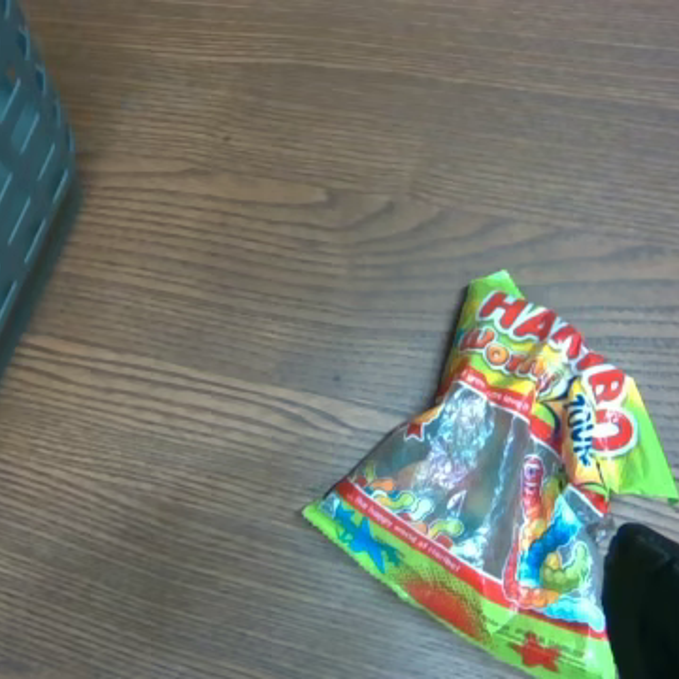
How far across, left or right, is the candy bag seen at [466, 512] from the jaws (cm)? Answer in JSON. Count left as positive. -> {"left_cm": -8.4}
How far ahead of the fingertips, in the direction they point, is the candy bag seen at [466, 512] (cm)? Answer in JSON. -> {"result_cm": 13.5}
